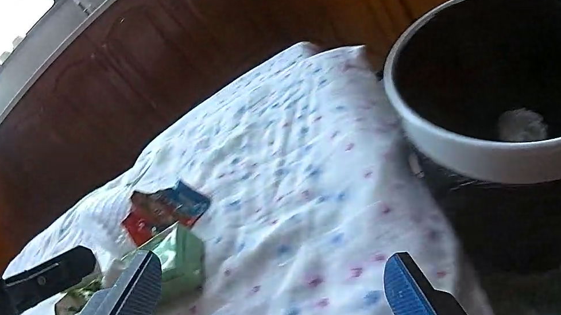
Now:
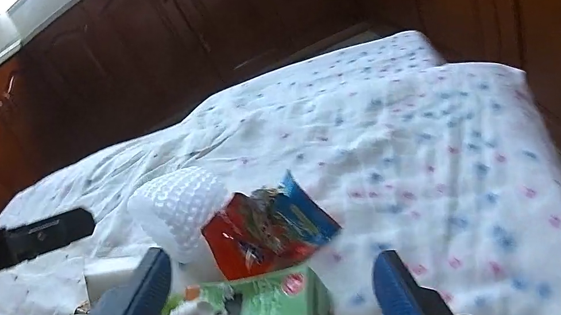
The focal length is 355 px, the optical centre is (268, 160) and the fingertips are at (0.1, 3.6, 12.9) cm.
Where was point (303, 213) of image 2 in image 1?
[187, 197]
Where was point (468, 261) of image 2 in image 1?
[289, 195]
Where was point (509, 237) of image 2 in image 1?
[317, 169]
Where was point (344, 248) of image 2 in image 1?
[213, 211]
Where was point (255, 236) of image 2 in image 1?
[152, 217]
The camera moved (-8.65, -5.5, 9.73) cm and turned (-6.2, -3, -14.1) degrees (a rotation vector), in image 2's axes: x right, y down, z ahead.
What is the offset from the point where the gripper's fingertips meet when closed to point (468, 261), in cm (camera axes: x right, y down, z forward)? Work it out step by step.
Same point in image 1: (289, 195)
Lens distortion: too large to triangulate
Depth ≈ 17.0 cm
Right of the camera ≈ 11.2 cm
Down from the camera ≈ 5.7 cm
Offset = (right, down, depth) - fingertips = (11.2, 5.7, 17.0) - (0.1, 3.6, 12.9) = (11.1, 2.1, 4.1) cm
If I closed now, would that point be between the fingertips? no
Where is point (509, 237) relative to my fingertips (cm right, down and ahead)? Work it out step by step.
Same point in image 1: (317, 169)
Lens distortion: too large to triangulate
Depth ≈ 16.5 cm
Right of the camera ≈ 13.7 cm
Down from the camera ≈ 4.4 cm
Offset = (right, down, depth) - fingertips = (13.7, 4.4, 16.5) - (0.1, 3.6, 12.9) = (13.6, 0.8, 3.6) cm
If I closed now, would that point be between the fingertips? no
